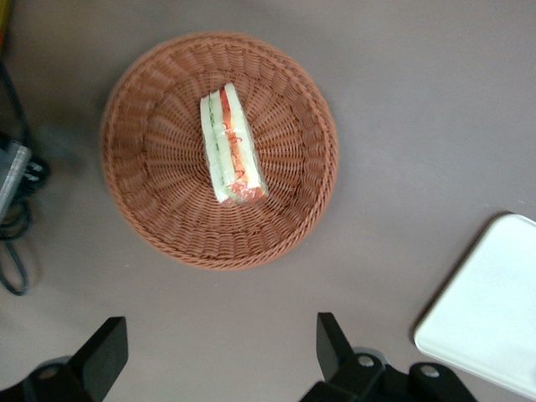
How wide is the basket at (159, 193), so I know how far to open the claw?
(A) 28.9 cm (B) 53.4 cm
(A) 28.9 cm
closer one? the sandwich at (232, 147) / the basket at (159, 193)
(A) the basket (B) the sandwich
(B) the sandwich
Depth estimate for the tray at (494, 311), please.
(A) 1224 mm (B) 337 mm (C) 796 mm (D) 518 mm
(D) 518 mm
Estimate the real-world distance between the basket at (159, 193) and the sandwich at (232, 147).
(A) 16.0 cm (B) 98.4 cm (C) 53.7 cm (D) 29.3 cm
(A) 16.0 cm
